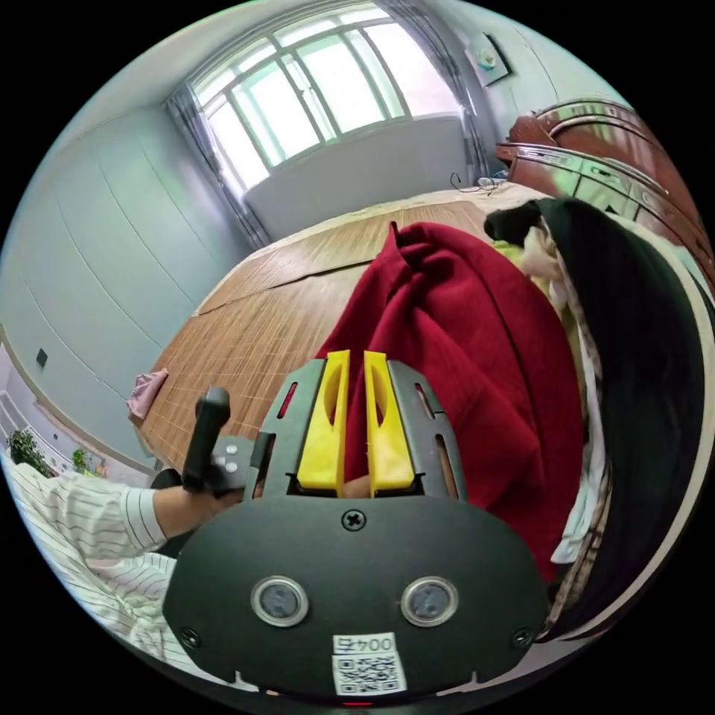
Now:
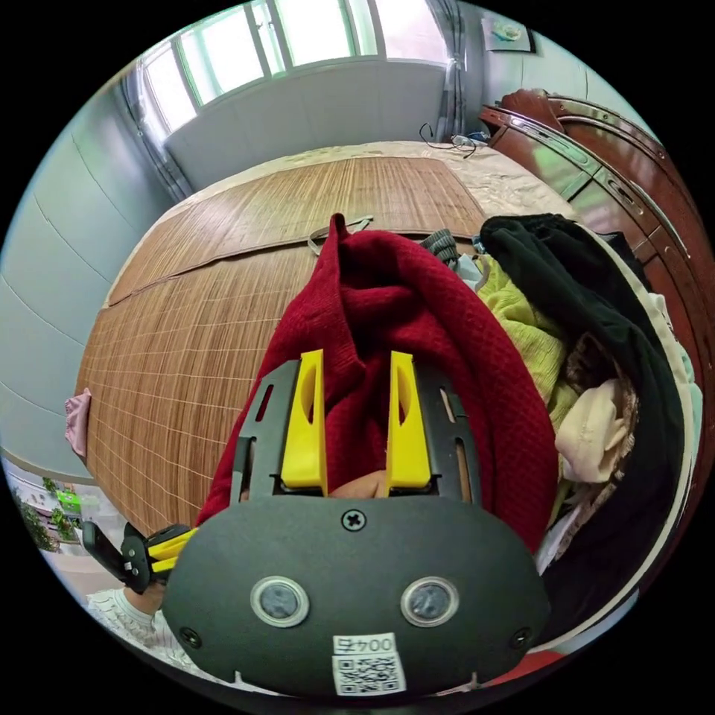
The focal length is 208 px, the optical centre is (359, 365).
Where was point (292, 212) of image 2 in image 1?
[361, 247]
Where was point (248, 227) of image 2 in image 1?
[329, 256]
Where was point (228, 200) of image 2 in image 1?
[308, 244]
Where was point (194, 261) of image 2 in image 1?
[285, 279]
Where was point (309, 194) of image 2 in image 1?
[372, 236]
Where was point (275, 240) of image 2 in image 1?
[351, 262]
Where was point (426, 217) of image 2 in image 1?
hidden
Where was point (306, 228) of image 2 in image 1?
[373, 254]
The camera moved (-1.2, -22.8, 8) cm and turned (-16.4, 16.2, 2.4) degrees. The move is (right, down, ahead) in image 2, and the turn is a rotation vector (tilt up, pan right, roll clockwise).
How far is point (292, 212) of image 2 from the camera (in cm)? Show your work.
In image 1: (361, 247)
Lens distortion: too large to triangulate
Depth by eye ≈ 50.0 cm
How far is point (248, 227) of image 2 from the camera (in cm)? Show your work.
In image 1: (329, 256)
Lens distortion: too large to triangulate
Depth by eye ≈ 50.4 cm
